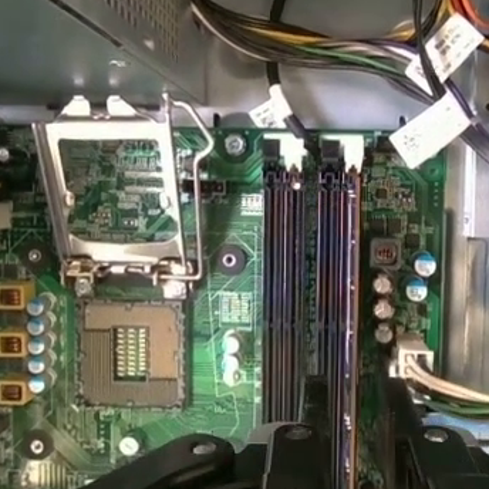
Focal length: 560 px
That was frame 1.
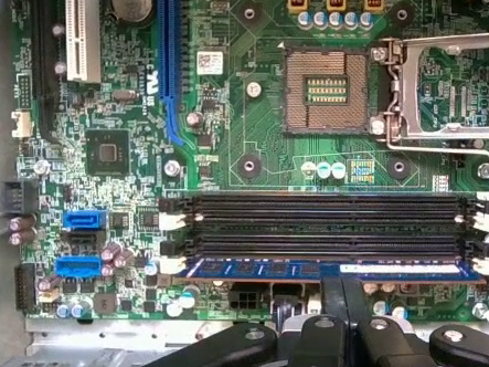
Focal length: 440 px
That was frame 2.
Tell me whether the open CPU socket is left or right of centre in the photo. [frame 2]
Right

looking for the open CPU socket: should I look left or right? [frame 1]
Left

